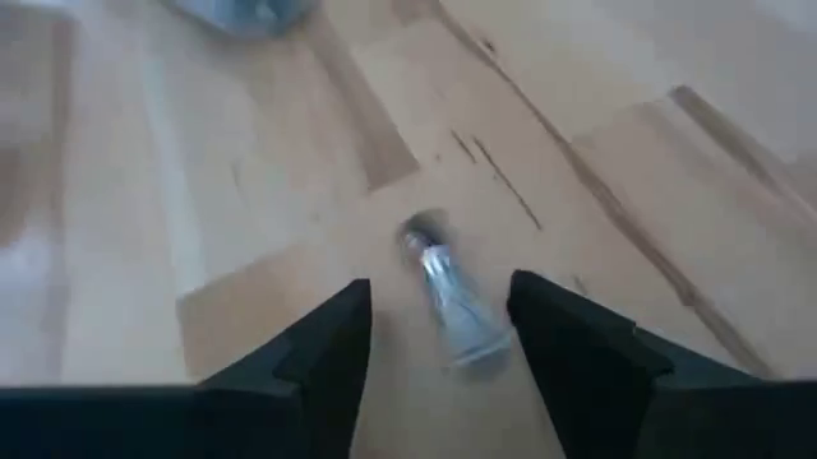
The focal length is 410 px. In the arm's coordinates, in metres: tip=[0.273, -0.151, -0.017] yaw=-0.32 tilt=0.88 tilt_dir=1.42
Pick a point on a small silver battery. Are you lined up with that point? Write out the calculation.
Small silver battery: at (449, 306)
Spot straight below the gripper: (446, 300)
Offset right in the picture ~ 0.002 m
Offset up in the picture ~ -0.002 m
Picture right, in the arm's axes = (cos(yaw), sin(yaw)) = (cos(-0.32), sin(-0.32)) = (0.949, -0.315)
Picture up, in the arm's axes = (-sin(yaw), cos(yaw)) = (0.315, 0.949)
Move = offset right * picture right + offset up * picture up = 0.002 * (0.949, -0.315) + (-0.002) * (0.315, 0.949) = (0.001, -0.003) m
Target = tip + move = (0.273, -0.151) + (0.001, -0.003) = (0.274, -0.154) m
Distance to move = sqrt(0.001**2 + (-0.003)**2) = 0.003 m
Lined up (within 0.02 m)? 0.003 < 0.02, so yes
